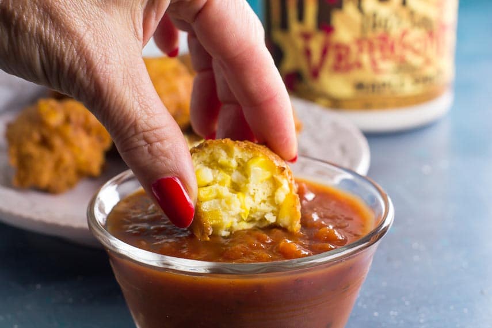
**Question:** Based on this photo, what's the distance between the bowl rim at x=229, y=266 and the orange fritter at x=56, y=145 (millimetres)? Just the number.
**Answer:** 197

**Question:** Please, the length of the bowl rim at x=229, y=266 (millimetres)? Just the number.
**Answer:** 79

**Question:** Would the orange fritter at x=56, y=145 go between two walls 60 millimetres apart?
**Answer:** Yes

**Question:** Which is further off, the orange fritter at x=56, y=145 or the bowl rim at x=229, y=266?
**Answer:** orange fritter

